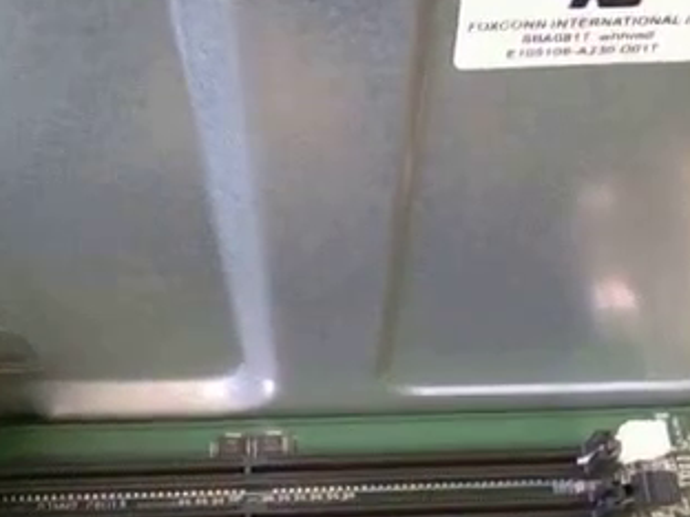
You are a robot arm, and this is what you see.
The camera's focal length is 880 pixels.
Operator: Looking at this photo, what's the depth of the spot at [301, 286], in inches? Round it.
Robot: 6
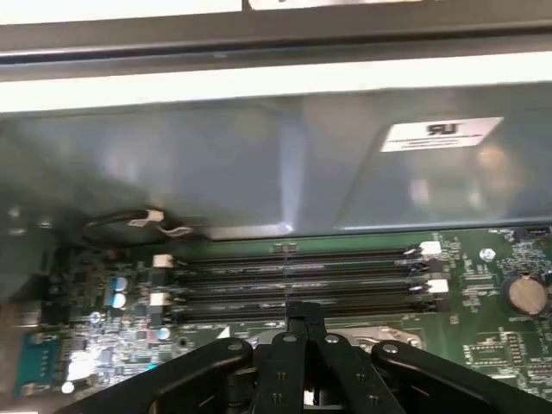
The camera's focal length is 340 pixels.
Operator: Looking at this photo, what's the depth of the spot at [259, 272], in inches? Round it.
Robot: 8
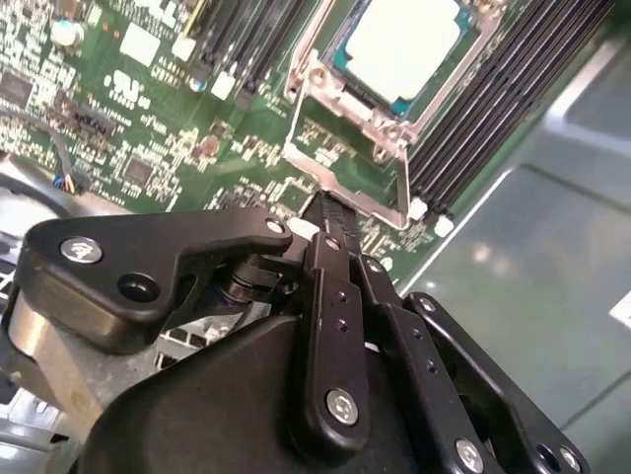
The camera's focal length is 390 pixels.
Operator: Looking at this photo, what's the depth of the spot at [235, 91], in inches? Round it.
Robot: 7
